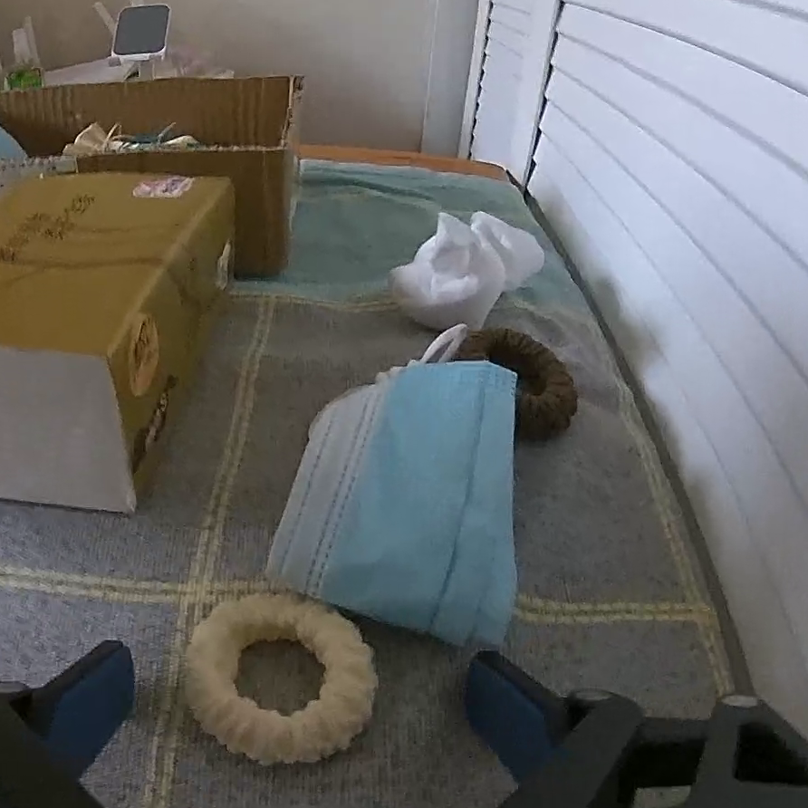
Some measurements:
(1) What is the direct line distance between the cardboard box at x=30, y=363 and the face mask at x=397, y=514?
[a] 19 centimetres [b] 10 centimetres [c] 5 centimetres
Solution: b
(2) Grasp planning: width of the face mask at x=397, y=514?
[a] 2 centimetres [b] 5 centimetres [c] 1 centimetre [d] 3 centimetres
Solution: b
